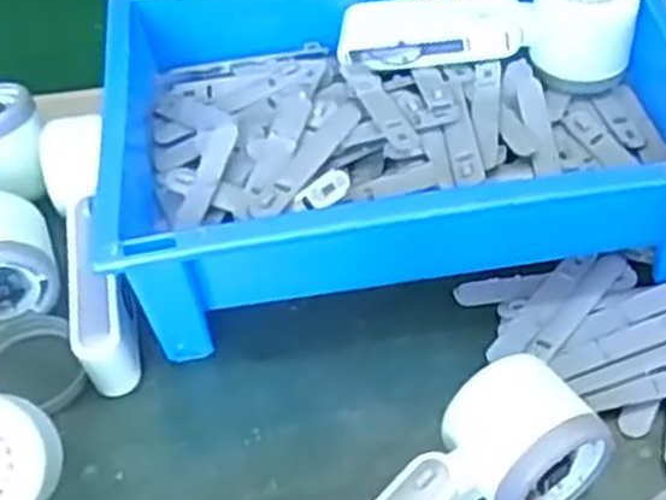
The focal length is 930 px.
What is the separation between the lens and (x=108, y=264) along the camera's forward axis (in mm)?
417

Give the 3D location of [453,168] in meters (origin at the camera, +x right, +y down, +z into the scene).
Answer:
(0.060, -0.041, 0.461)

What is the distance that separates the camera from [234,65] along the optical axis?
0.566m

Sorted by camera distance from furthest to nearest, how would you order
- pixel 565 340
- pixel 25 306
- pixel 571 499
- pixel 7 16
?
pixel 7 16 > pixel 25 306 > pixel 565 340 > pixel 571 499

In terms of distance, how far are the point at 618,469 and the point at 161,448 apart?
0.214m

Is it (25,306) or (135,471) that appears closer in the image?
(135,471)

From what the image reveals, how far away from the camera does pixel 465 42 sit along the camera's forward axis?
0.524 metres

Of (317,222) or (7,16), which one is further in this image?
(7,16)

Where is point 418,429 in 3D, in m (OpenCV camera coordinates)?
(0.041, 0.085, 0.440)

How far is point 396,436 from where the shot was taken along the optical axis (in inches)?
17.29

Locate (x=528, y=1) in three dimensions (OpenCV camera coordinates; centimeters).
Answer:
(11.1, -14.1, 52.4)

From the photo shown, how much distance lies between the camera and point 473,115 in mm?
490

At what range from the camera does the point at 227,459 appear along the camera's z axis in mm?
443

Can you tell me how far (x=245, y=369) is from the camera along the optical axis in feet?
1.566

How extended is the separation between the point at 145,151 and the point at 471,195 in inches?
7.20

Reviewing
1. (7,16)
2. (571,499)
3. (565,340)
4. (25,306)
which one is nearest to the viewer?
(571,499)

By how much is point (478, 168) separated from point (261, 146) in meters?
0.113

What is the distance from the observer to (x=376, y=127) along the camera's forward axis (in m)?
0.490

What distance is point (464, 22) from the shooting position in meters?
0.537

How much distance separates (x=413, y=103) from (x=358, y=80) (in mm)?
44

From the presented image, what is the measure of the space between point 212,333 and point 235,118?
11.5 centimetres

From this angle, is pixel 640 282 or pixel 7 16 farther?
pixel 7 16

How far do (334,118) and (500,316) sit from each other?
13.7cm
